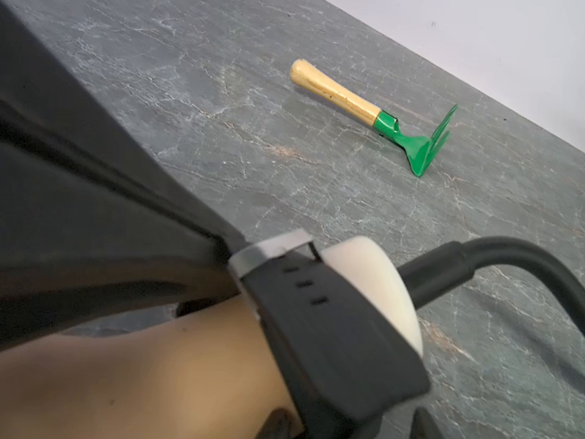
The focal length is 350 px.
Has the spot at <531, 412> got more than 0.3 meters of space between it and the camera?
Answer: no
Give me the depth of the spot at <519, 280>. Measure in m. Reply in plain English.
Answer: From the lens, the spot at <519, 280> is about 0.231 meters away.
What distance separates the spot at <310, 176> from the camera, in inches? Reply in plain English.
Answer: The camera sees the spot at <310, 176> at a depth of 10.4 inches.
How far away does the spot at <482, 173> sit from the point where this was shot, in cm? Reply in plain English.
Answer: The spot at <482, 173> sits 32.2 centimeters from the camera.
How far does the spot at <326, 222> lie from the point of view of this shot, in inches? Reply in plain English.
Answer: The spot at <326, 222> lies at roughly 9.2 inches from the camera.
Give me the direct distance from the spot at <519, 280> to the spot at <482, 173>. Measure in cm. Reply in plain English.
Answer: As the crow flies, the spot at <519, 280> to the spot at <482, 173> is 12.5 centimeters.
